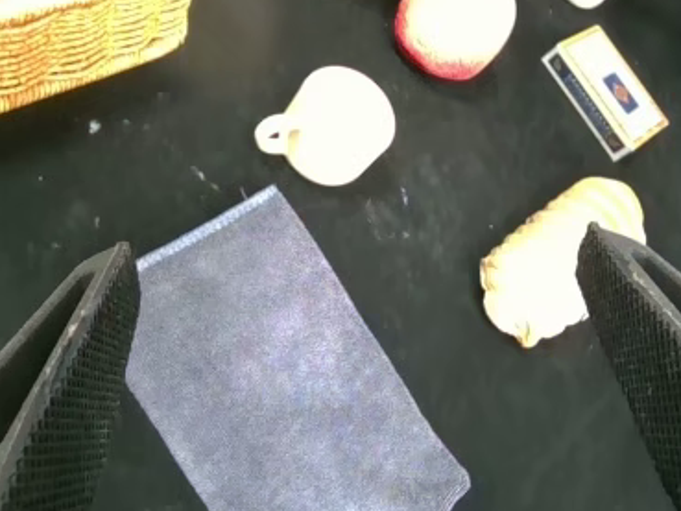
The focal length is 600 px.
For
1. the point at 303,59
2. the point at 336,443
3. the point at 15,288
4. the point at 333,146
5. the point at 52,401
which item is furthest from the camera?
the point at 303,59

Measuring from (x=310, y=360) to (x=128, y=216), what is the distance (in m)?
0.110

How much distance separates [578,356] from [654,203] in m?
0.164

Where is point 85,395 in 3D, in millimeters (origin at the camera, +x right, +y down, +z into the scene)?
(-38, 21, 86)

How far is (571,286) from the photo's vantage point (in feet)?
1.151

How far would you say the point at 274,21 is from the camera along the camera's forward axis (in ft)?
1.179

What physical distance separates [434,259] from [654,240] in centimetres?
20.2

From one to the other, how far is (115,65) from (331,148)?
0.378 ft

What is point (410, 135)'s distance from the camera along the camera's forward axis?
377mm

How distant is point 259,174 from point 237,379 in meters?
0.112

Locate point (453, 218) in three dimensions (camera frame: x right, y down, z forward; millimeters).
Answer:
(68, -22, 368)

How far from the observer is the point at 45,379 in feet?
0.249

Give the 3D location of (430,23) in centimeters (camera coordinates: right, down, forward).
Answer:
(5.4, -13.9, 36.4)

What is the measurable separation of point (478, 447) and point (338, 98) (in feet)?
0.645

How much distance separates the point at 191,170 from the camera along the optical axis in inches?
11.78

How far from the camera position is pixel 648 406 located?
0.334 feet

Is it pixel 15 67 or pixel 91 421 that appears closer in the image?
pixel 91 421

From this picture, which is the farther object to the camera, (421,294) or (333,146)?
(421,294)

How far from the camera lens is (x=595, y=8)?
1.704 feet

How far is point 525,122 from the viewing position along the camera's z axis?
1.411 feet

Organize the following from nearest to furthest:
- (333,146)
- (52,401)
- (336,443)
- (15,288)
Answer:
(52,401) < (15,288) < (336,443) < (333,146)

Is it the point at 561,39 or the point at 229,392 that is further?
the point at 561,39

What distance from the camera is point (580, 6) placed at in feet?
1.673
